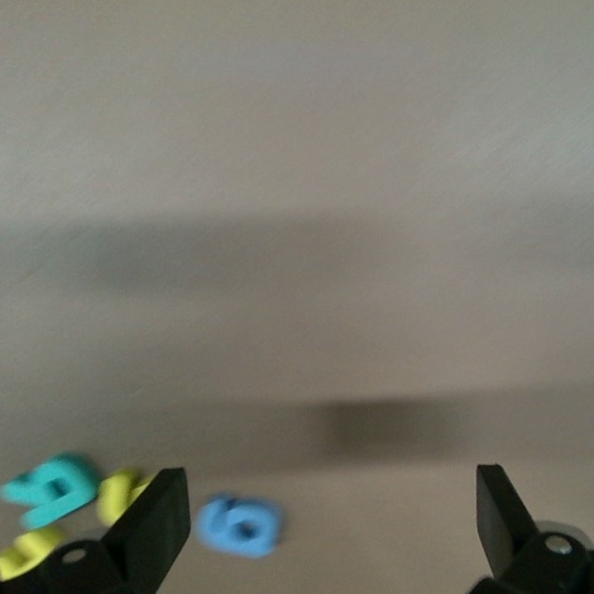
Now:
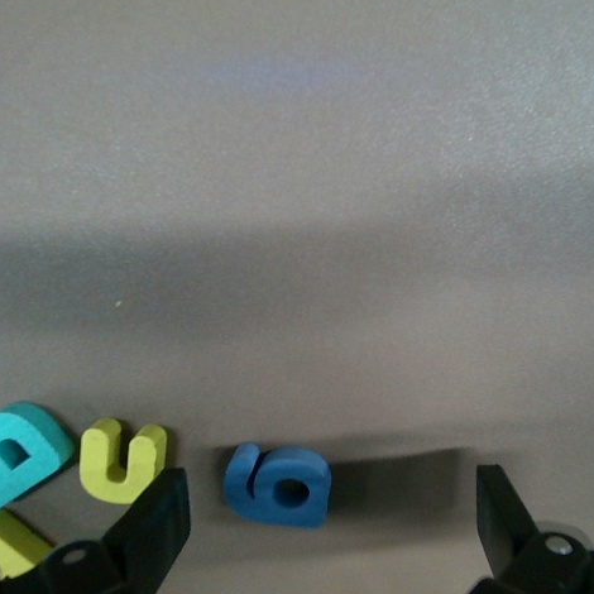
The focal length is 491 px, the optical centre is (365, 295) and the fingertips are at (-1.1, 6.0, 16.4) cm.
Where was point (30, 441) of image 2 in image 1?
[70, 481]
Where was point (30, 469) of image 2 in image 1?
[69, 500]
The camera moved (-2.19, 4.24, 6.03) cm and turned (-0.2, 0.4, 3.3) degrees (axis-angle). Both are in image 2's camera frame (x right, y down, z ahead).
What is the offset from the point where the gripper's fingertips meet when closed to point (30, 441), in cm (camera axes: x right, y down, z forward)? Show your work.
Same point in image 1: (70, 481)
Lens distortion: small
Corrected for the turn = (70, 481) rotated by (0.2, -0.4, -3.3) degrees = (77, 497)
Shift in y = 497 - 441 = 56 px
Pixels from centre = 497 - 295 = 202 px
Depth = (focal length × move down - pixels from centre × move ahead) / shift = (491 × 4.24 - 202 × 6.03) / 56 = (2081.84 - 1218.06) / 56 = 863.78 / 56 = 15.4 cm
Right of the camera ≈ -10.6 cm
Down from the camera ≈ 4.7 cm
Offset = (right, down, depth) - fingertips = (-10.6, 4.7, 15.4) - (-1.1, 6.0, 16.4) = (-9.5, -1.3, -1.0) cm
If I closed now, would that point be between the fingertips? no
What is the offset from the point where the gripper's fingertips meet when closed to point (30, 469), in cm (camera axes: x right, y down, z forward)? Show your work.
Same point in image 1: (69, 500)
Lens distortion: small
Corrected for the turn = (69, 500) rotated by (0.2, -0.4, -3.3) degrees = (77, 516)
Shift in x = 77 - 30 = 47 px
Pixels from centre = 77 - 365 = -288 px
Depth = (focal length × move right - pixels from centre × move ahead) / shift = (491 × (-2.19) - (-288) × 6.03) / 47 = (-1075.29 - (-1736.64)) / 47 = 661.35 / 47 = 14.1 cm
Right of the camera ≈ -9.8 cm
Down from the camera ≈ 5.0 cm
Offset = (right, down, depth) - fingertips = (-9.8, 5.0, 14.1) - (-1.1, 6.0, 16.4) = (-8.7, -1.0, -2.3) cm
If I closed now, would that point be between the fingertips? no
